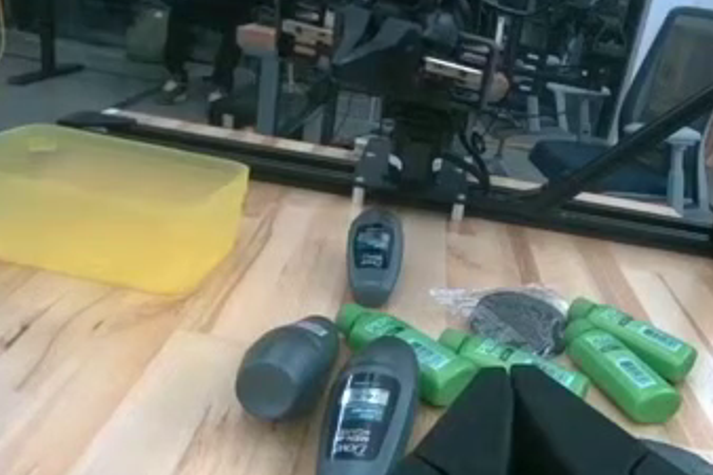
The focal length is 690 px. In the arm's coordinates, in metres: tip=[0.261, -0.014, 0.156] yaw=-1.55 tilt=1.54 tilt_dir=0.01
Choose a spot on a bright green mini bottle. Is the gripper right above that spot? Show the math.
Bright green mini bottle: pixel (669, 355)
Where the gripper would land: below the picture
Gap right in the picture ~ 0.174 m
Gap up in the picture ~ 0.331 m
Picture right, in the arm's axes = (cos(yaw), sin(yaw)) = (cos(-1.55), sin(-1.55)) = (0.021, -1.000)
Picture up, in the arm's axes = (-sin(yaw), cos(yaw)) = (1.000, 0.021)
Move = gap right * picture right + gap up * picture up = 0.174 * (0.021, -1.000) + 0.331 * (1.000, 0.021) = (0.335, -0.167) m
Target = tip + move = (0.261, -0.014) + (0.335, -0.167) = (0.596, -0.181) m
Distance to move = sqrt(0.335**2 + (-0.167)**2) = 0.374 m
Lined up (within 0.02 m)? 0.374 >= 0.02, so no
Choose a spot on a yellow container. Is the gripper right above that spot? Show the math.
Yellow container: pixel (102, 207)
Where the gripper would land: below the picture
Gap right in the picture ~ -0.223 m
Gap up in the picture ~ 0.333 m
Picture right, in the arm's axes = (cos(yaw), sin(yaw)) = (cos(-1.55), sin(-1.55)) = (0.021, -1.000)
Picture up, in the arm's axes = (-sin(yaw), cos(yaw)) = (1.000, 0.021)
Move = gap right * picture right + gap up * picture up = -0.223 * (0.021, -1.000) + 0.333 * (1.000, 0.021) = (0.328, 0.230) m
Target = tip + move = (0.261, -0.014) + (0.328, 0.230) = (0.589, 0.216) m
Distance to move = sqrt(0.328**2 + 0.230**2) = 0.401 m
Lined up (within 0.02 m)? 0.401 >= 0.02, so no
